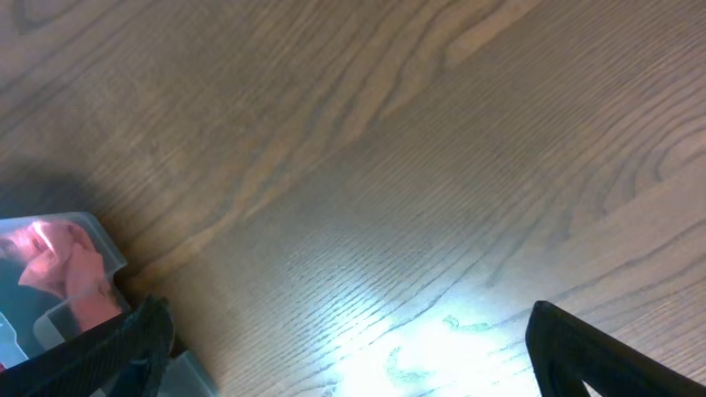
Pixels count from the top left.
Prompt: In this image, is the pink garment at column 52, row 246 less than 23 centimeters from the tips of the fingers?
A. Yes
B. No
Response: B

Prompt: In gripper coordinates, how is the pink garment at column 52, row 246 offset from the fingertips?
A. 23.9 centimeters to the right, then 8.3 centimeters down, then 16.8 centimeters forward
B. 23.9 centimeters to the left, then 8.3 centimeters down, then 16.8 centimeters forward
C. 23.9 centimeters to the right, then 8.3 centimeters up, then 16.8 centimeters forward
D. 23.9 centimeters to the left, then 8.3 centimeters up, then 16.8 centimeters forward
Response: B

